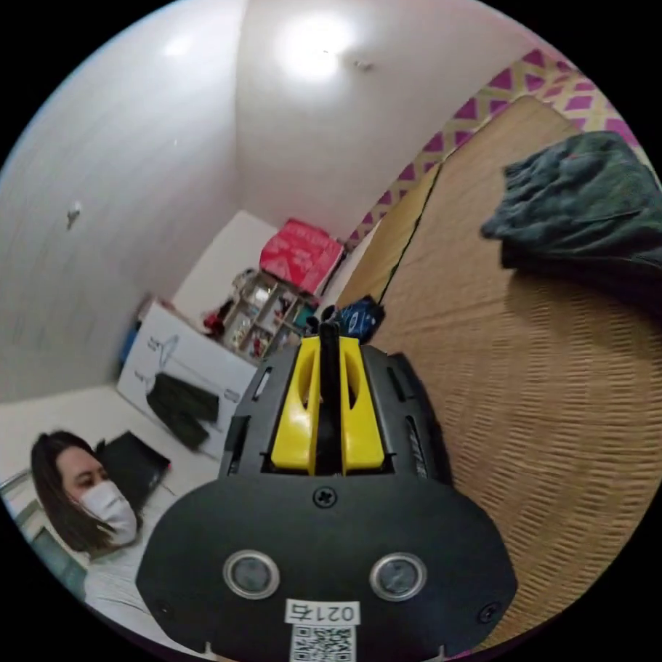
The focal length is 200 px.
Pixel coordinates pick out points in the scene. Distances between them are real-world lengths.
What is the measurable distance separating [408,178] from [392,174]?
19.1cm

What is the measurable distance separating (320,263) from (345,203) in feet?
2.947

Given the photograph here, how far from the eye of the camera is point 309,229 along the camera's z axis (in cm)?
287.0

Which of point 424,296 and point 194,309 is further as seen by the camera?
point 194,309

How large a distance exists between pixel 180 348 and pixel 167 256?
1.391 m

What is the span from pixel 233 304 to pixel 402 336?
2863mm

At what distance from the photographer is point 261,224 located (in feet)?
10.755

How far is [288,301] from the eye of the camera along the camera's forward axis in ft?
10.049

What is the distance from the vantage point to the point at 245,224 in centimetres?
321.0

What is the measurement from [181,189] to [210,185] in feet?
1.628

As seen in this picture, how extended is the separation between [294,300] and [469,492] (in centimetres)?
304.3

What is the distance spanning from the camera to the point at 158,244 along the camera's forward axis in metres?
2.041

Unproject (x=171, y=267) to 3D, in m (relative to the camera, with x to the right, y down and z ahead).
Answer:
(-2.434, -0.988, 2.513)

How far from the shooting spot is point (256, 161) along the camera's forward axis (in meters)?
2.071

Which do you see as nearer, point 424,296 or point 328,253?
point 424,296

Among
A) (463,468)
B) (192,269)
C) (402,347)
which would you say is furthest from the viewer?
(192,269)

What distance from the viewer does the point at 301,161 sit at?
1890 millimetres

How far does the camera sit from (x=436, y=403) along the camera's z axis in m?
0.321

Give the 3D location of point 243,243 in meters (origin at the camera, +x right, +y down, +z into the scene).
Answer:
(-1.505, -1.515, 3.169)

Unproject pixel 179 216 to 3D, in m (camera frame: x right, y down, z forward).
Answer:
(-2.067, -1.576, 2.103)

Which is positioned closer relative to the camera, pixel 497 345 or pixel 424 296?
pixel 497 345

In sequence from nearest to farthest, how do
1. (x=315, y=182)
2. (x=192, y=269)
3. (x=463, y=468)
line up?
(x=463, y=468) < (x=315, y=182) < (x=192, y=269)

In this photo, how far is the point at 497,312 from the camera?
0.293m
